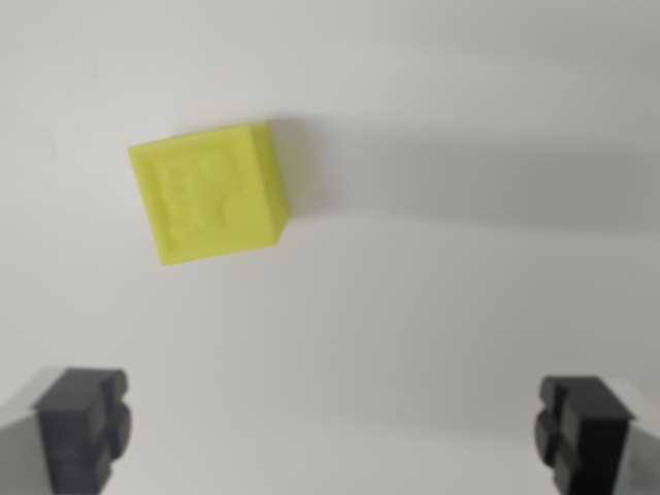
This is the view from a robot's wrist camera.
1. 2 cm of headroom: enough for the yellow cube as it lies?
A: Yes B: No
B
